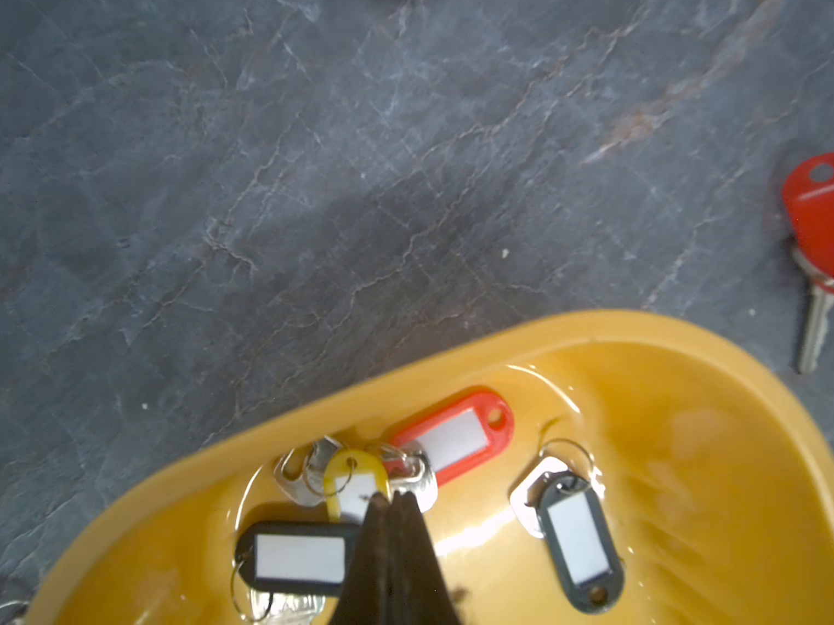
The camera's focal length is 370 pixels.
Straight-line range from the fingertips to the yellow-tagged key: 0.029 metres.
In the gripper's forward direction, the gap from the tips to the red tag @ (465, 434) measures 0.032 metres.
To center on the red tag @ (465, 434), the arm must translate right.
